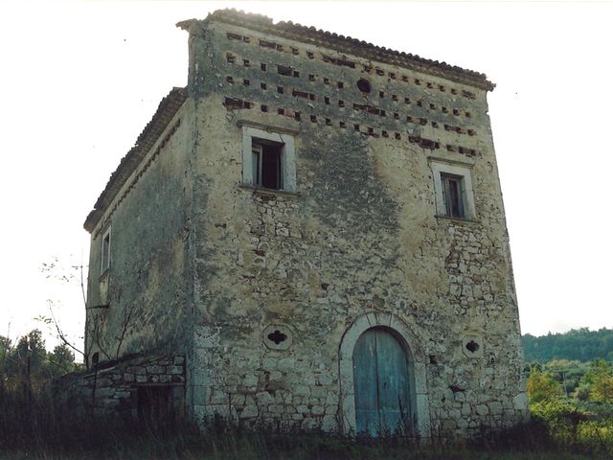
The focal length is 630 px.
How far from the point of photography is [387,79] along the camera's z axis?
42.7 ft

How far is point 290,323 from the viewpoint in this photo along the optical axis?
34.3ft

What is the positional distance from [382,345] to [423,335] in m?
0.82

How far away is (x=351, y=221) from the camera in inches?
455

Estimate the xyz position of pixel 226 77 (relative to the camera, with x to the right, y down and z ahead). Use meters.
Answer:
(-1.44, -2.76, 11.30)

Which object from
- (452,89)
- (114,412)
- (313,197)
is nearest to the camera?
(114,412)

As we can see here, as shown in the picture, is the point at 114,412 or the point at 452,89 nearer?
the point at 114,412

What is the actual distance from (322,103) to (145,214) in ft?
14.3

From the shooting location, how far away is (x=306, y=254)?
10963 mm

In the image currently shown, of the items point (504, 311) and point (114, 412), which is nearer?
point (114, 412)

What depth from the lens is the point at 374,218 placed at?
1179cm

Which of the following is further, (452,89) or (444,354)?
(452,89)

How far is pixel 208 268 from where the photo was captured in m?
10.1

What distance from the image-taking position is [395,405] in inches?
433

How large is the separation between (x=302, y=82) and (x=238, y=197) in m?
2.82

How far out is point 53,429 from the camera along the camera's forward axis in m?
8.51

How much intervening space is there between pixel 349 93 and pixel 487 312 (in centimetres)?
508

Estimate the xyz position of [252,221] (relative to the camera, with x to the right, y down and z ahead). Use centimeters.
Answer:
(-92, -14, 1070)

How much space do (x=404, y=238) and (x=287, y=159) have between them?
2.69m

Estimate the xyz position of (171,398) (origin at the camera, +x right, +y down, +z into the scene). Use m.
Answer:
(-2.16, 2.70, 10.04)

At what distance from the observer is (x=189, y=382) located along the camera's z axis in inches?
381

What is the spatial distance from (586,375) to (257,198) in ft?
209

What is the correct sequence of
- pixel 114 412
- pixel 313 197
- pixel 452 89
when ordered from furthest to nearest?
pixel 452 89 → pixel 313 197 → pixel 114 412
